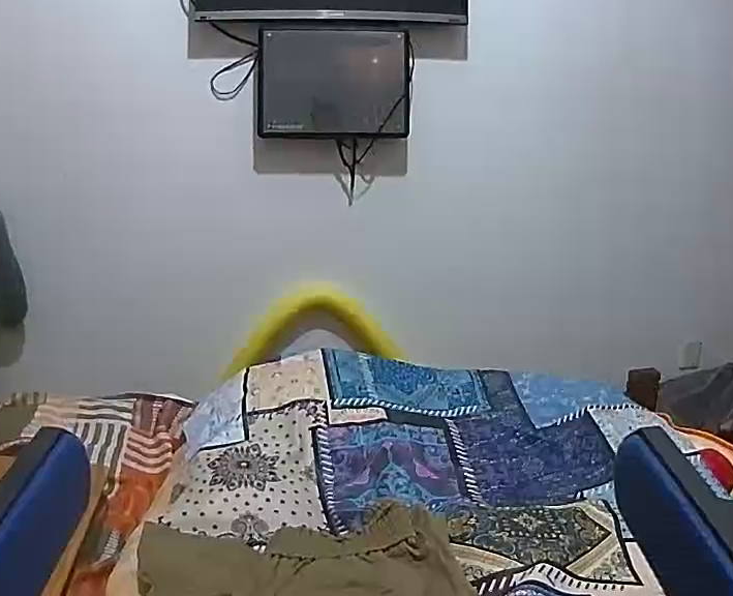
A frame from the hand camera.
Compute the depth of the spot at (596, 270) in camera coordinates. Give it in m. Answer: 1.856 meters
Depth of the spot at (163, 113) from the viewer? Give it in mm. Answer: 1579 millimeters
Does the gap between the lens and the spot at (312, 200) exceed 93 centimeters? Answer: yes
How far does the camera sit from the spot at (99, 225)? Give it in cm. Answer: 162.0 centimeters
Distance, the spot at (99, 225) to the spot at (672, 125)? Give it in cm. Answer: 173.0 centimeters
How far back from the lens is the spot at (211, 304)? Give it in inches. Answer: 67.6 inches
